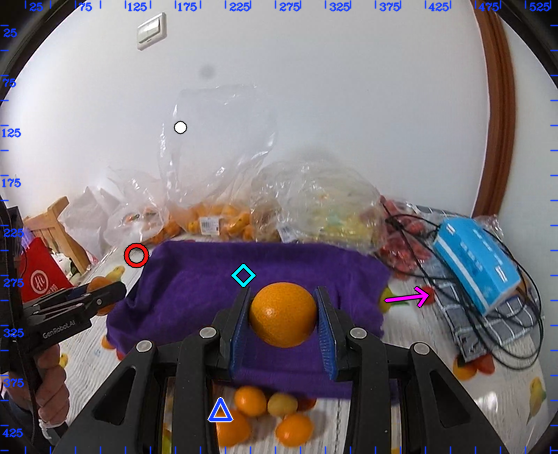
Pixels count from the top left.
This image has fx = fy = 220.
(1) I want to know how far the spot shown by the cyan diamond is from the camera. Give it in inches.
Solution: 13
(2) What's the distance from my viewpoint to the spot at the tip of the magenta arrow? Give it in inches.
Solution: 9
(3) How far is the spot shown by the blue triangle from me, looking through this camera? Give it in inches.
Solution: 6
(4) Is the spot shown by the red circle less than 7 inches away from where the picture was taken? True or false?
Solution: False
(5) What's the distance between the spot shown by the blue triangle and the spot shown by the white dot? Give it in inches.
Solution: 14
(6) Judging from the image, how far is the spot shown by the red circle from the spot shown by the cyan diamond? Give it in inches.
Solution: 11
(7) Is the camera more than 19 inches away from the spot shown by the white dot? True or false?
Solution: False
